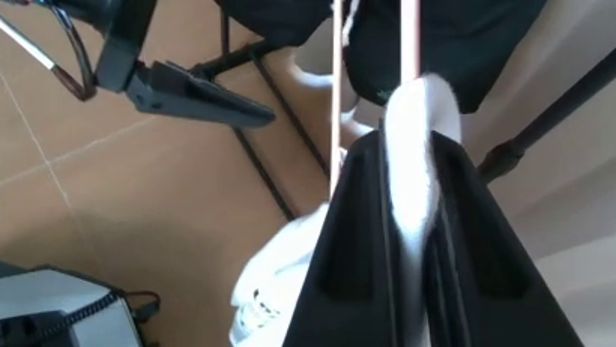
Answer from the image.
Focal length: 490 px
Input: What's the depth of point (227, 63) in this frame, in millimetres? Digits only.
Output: 1408
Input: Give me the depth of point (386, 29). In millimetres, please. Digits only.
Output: 726
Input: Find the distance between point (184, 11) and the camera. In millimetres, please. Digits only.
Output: 1489
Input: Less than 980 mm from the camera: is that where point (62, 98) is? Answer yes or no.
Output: no
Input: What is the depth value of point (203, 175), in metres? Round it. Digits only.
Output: 1.29
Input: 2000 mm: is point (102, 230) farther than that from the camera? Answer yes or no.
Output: no
